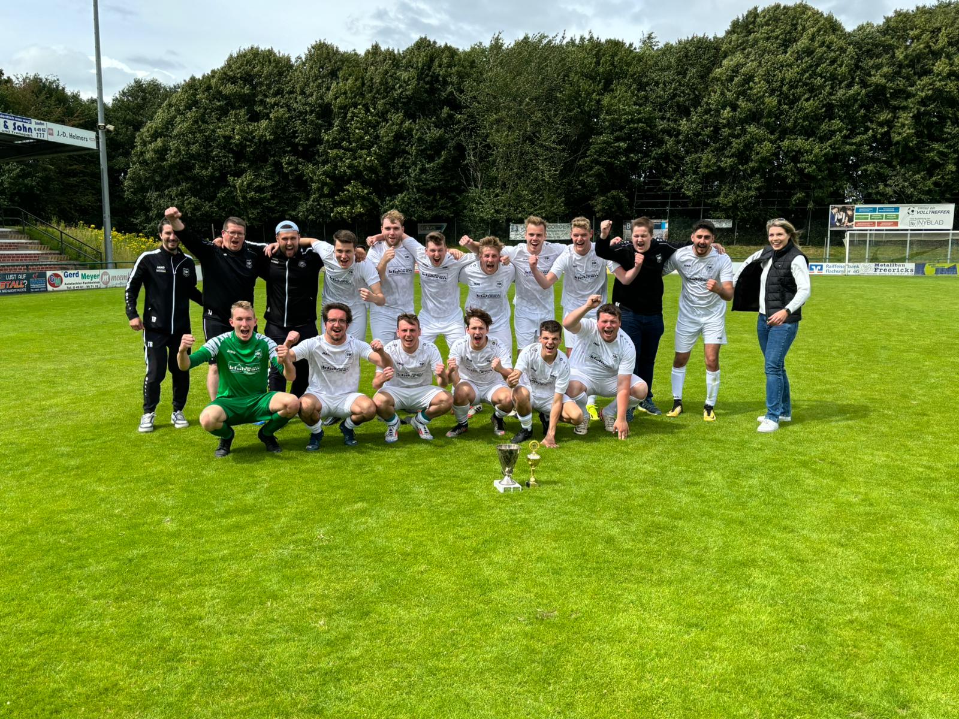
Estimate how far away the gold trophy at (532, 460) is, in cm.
508.6
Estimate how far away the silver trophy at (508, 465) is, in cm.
490.6
